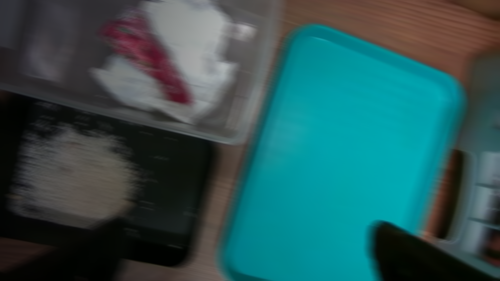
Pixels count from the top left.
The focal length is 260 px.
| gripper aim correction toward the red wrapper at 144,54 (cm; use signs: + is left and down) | 13.9, -2.9 |
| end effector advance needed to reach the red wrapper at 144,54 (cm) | 27.6 |
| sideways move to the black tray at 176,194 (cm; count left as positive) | 11.0 |
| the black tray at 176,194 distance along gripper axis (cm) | 23.0 |
